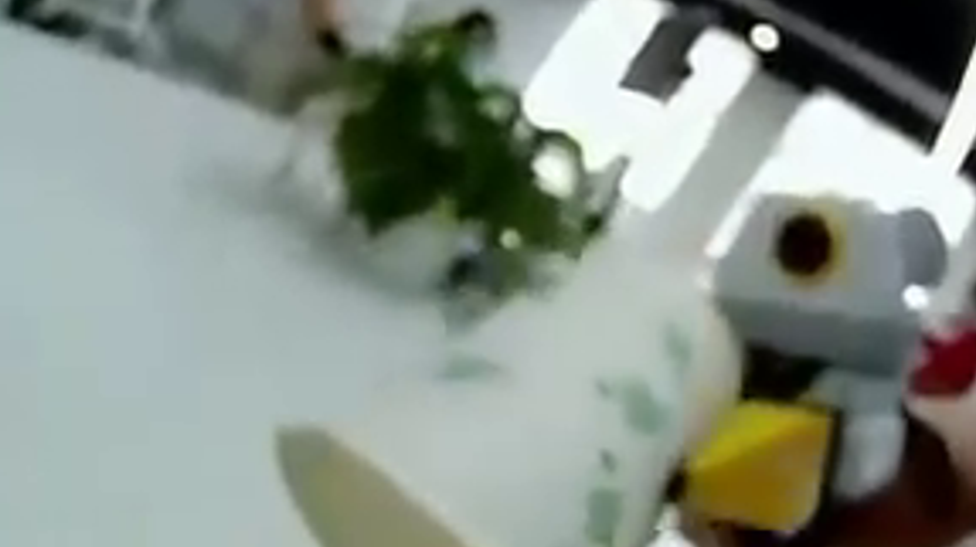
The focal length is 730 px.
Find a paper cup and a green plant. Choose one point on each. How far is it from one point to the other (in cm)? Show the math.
Paper cup: pixel (508, 477), depth: about 11.1 cm
Green plant: pixel (440, 140), depth: about 78.1 cm
Gap in the image plane: about 21.6 cm
Depth gap = 78.1 - 11.1 = 67.0 cm
Straight-line distance = sqrt(gap in the image plane^2 + depth gap^2) = sqrt(21.6^2 + 67.0^2) = 70.4 cm
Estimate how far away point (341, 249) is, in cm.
90.3
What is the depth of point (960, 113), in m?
3.87
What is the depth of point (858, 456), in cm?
17.8
